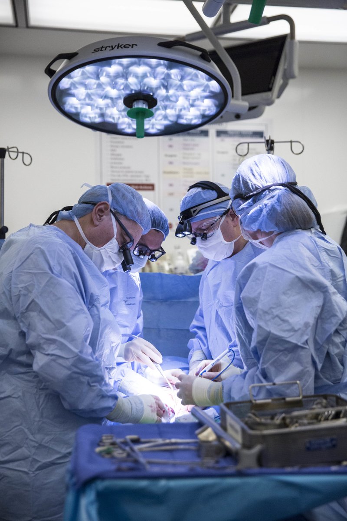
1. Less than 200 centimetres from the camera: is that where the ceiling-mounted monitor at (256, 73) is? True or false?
False.
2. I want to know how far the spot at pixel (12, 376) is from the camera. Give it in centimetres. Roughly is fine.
187 centimetres.
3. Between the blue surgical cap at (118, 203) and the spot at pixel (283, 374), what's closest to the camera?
The spot at pixel (283, 374).
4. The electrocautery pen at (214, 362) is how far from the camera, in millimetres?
2261 millimetres.
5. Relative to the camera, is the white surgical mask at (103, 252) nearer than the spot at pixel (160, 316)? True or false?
True.
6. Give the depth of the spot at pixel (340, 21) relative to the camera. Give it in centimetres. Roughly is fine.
288 centimetres.
